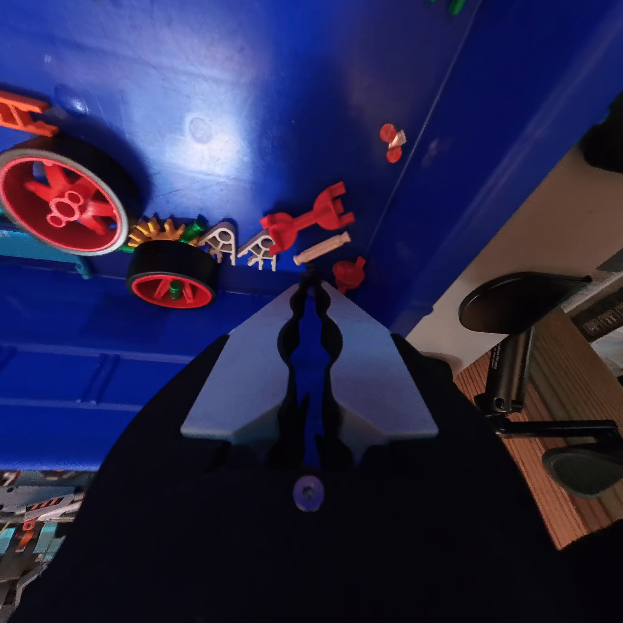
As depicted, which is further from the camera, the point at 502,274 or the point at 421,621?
the point at 502,274

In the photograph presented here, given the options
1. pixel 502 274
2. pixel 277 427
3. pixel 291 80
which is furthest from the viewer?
pixel 502 274

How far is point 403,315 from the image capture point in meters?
0.12

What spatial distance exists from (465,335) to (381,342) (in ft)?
0.56

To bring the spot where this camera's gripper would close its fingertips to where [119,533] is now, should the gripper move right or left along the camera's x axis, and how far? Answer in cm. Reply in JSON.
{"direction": "left", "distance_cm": 3.3}

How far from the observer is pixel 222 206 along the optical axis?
0.13 meters

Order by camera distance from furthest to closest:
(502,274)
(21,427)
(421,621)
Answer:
(502,274) > (21,427) > (421,621)

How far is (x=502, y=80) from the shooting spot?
0.235ft

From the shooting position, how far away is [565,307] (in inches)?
60.78

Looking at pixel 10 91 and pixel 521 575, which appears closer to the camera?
pixel 521 575

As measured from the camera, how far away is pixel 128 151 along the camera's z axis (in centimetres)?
10.8

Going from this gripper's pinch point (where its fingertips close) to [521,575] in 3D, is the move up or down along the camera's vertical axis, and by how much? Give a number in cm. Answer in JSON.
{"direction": "down", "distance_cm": 5.6}

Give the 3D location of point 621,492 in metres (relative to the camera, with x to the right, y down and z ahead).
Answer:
(0.317, 0.185, 0.268)

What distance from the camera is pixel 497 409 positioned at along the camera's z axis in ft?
0.81

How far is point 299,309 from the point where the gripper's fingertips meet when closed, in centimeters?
2.9

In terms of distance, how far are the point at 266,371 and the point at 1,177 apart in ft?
0.38

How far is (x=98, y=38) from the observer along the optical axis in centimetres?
8.3

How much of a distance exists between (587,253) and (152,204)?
243 millimetres

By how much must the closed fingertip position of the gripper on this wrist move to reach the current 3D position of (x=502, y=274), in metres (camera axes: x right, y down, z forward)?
(0.123, -0.008, 0.017)

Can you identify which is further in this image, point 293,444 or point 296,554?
point 293,444

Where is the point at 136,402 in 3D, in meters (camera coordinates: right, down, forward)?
(-0.087, 0.045, 0.129)

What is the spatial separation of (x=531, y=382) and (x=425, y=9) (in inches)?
16.28

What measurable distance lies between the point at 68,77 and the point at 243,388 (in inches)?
4.81

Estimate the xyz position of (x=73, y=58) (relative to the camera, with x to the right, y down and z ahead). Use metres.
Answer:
(-0.079, -0.084, 0.086)

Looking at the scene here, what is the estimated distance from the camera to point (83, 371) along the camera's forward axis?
0.13 meters

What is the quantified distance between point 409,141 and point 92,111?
0.12 m

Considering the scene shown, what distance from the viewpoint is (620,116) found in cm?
9.5
